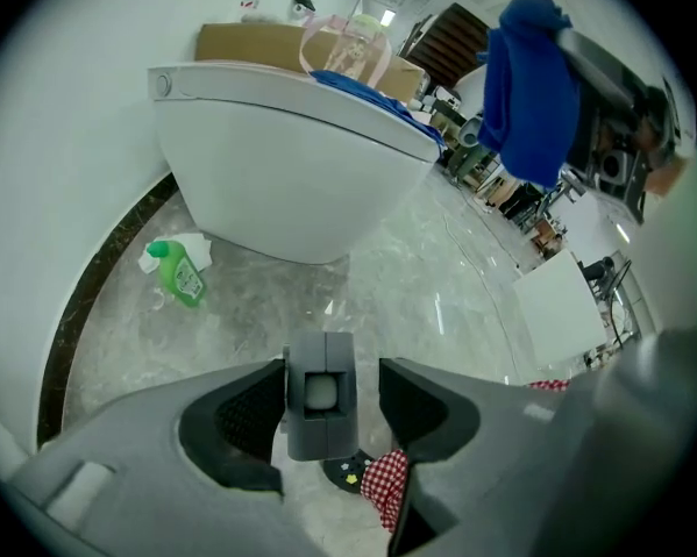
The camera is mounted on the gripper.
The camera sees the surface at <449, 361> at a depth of 0.613 meters.
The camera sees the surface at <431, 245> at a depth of 0.962 meters.
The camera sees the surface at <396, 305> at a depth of 0.646 meters.
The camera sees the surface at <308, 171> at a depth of 0.292 meters.
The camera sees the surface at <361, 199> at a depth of 0.355 meters.
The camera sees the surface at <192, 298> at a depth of 0.356 meters.
